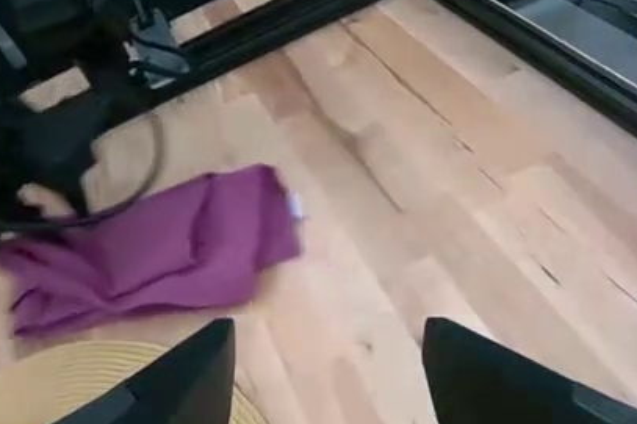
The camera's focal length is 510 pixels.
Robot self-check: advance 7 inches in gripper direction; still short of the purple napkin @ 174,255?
Yes.
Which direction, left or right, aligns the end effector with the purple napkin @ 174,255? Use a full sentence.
With respect to the fingers, the purple napkin @ 174,255 is located on the left.
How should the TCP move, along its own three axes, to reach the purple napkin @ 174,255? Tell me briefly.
You'd move 3.8 inches left, 3.9 inches down and 11.6 inches forward.
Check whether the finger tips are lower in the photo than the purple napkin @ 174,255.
Yes.
